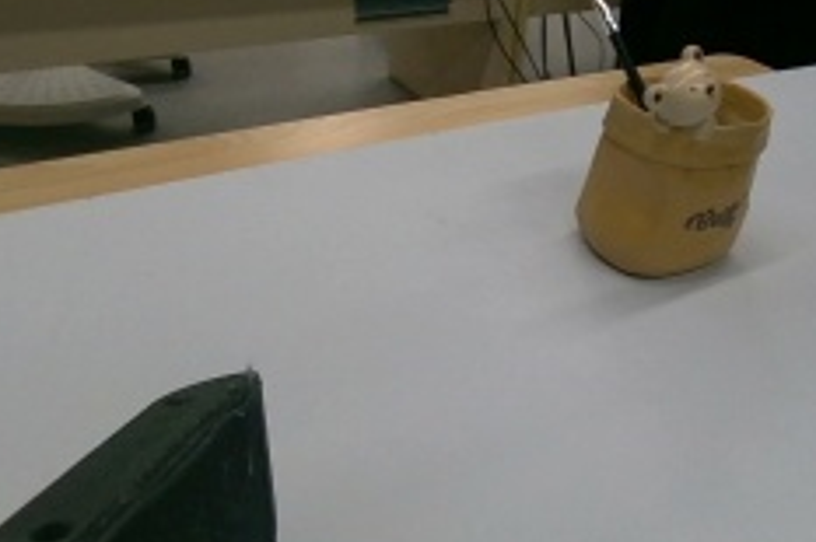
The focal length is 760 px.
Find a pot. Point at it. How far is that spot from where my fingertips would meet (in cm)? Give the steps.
Where the fingertips would meet: pixel (583, 413), depth ≈ 11.4 cm
Pot: pixel (674, 190), depth ≈ 34.5 cm
Ahead = object depth − fingertip depth = 34.5 − 11.4 = 23.1 cm
Right of the fingertips ≈ 6.1 cm
Down from the fingertips ≈ -8.6 cm
Distance = √(ahead² + right² + down²) = √(23.1² + 6.1² + (-8.6)²) = 25.4 cm
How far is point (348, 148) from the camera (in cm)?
45.5
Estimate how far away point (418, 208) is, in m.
0.410
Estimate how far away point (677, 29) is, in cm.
149.8
